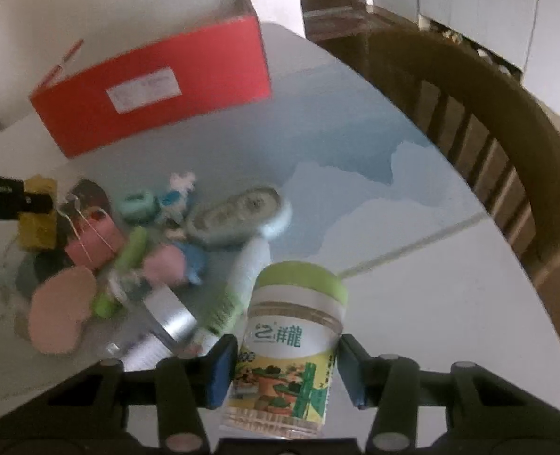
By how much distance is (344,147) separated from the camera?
0.319m

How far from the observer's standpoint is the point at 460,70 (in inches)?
15.29

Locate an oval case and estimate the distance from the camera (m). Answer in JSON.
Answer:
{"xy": [240, 216], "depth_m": 0.265}

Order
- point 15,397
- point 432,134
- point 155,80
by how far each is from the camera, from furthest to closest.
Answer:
1. point 432,134
2. point 155,80
3. point 15,397

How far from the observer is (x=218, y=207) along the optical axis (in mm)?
275

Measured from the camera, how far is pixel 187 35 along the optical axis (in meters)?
0.311

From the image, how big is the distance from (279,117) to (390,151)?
128 mm

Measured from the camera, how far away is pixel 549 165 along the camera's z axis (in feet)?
0.841

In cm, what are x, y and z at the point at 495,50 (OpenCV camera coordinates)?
(124.3, -107.9, 158.8)

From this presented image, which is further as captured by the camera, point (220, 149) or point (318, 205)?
point (220, 149)

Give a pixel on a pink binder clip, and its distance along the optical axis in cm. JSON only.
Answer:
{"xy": [94, 238], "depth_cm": 27.0}

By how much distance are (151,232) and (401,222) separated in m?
0.205

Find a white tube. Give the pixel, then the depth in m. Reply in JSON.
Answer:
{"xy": [240, 287], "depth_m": 0.223}

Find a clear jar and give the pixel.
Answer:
(296,311)

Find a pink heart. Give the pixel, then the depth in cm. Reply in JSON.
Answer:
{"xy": [60, 311], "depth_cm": 22.8}

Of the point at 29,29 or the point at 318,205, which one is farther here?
the point at 29,29

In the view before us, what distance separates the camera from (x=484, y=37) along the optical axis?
161.7cm

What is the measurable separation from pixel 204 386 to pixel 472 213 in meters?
0.244

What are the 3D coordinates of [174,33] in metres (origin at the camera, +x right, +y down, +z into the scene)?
(-0.168, -0.315, 0.485)

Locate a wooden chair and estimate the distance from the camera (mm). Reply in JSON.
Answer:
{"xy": [508, 126], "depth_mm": 328}

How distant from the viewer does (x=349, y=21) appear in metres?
2.460

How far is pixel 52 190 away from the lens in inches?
11.50

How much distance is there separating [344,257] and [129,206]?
0.187 metres
